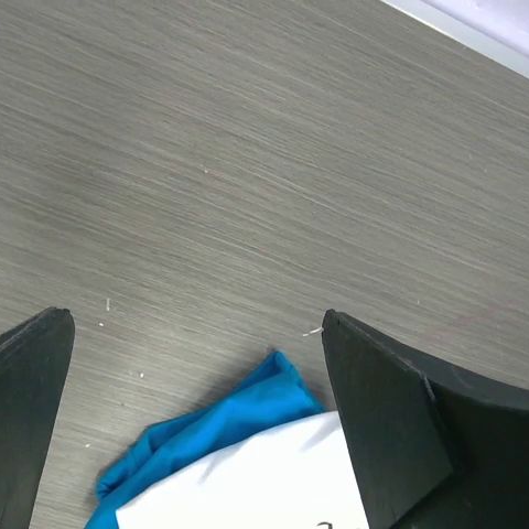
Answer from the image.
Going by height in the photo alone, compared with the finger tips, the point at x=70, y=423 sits lower.
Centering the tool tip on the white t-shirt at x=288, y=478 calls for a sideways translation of 6 centimeters right.
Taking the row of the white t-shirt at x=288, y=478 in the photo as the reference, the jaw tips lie above it.
